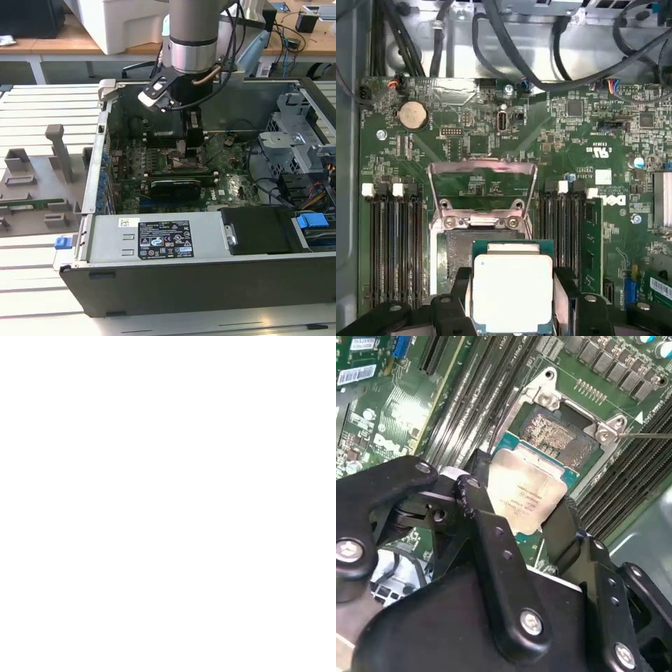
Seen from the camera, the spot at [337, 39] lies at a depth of 175 mm.
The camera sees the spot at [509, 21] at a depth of 222 mm.
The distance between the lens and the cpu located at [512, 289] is 149 mm.
